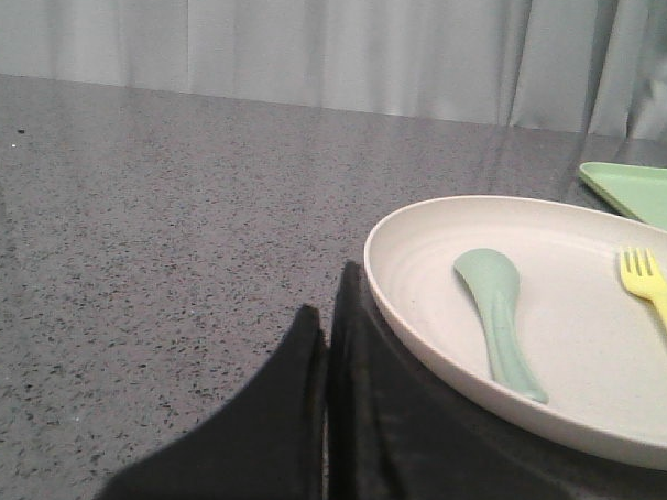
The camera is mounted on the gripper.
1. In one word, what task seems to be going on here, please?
Tidying
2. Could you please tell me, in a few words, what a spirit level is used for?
Checking surfaces are level
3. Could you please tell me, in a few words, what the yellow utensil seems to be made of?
Most likely plastic
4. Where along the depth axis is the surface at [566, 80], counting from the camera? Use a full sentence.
Along the camera's viewing axis, the surface at [566, 80] is 0.712 m out.
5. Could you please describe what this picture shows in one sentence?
A dark gripper reaches over a speckled dark countertop beside a round, pale dish holding a green spoon and a yellow fork, with a light green object behind it.
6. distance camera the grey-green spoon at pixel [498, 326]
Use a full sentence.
From the lens, the grey-green spoon at pixel [498, 326] is about 0.276 m away.
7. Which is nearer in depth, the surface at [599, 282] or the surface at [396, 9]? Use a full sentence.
Looking at the surface at [599, 282] and the surface at [396, 9], the camera sits closer to the surface at [599, 282].
